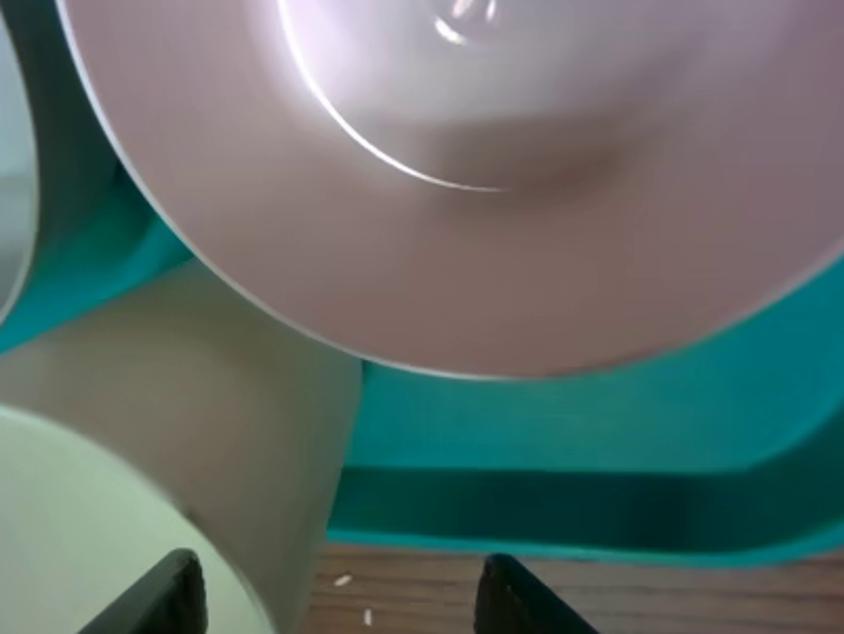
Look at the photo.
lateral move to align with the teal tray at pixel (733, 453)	Right by 9 cm
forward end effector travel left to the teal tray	6 cm
